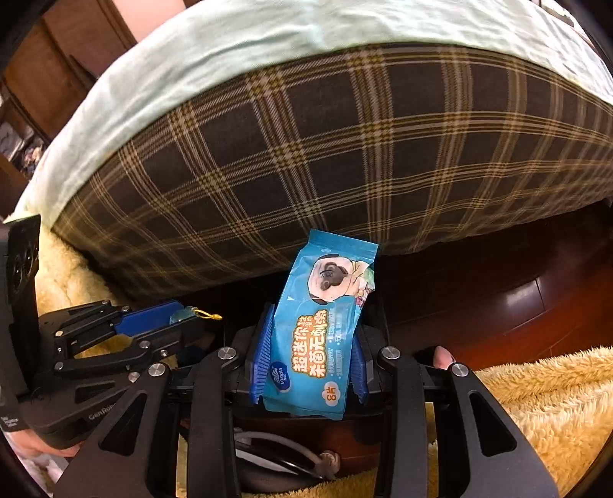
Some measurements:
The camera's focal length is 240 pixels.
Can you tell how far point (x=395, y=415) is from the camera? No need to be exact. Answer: 2 inches
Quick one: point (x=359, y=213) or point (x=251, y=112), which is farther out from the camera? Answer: point (x=359, y=213)
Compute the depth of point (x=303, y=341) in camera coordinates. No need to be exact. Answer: 4 inches
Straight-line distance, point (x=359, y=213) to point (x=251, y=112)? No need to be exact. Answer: 3 inches
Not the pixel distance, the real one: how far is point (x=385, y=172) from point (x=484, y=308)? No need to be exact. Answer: 17 inches
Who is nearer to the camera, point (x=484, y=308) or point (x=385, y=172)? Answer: point (x=385, y=172)
